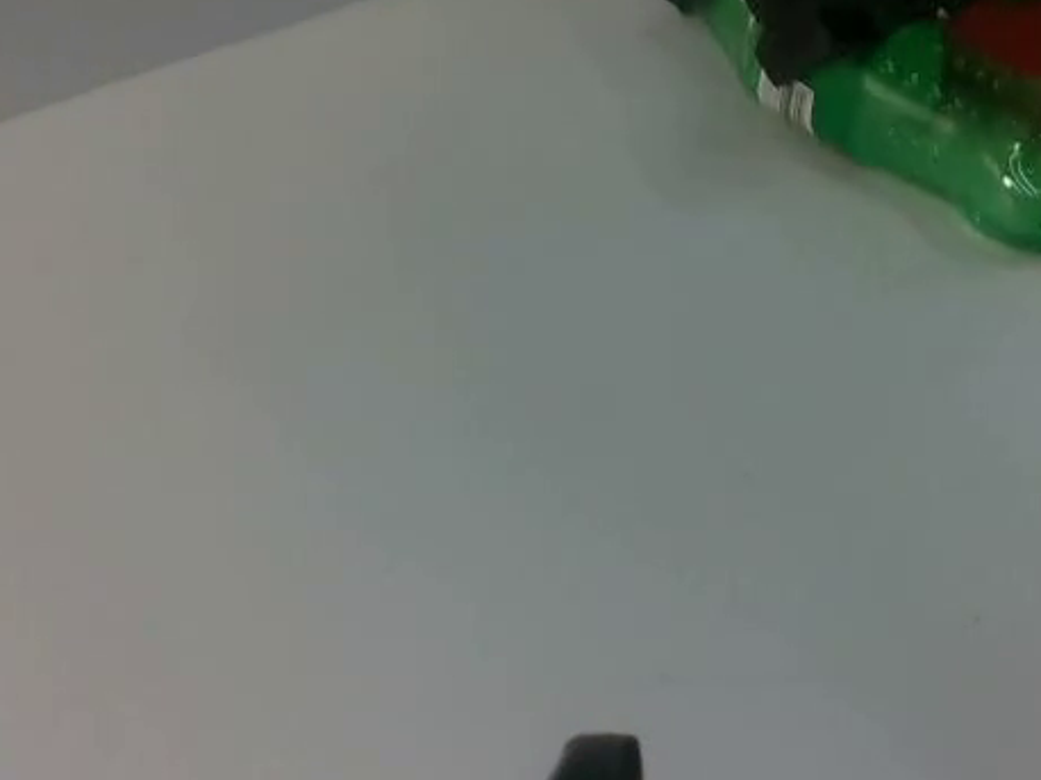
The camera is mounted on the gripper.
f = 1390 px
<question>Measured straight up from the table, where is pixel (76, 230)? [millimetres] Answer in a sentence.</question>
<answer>It's 0 millimetres up.</answer>
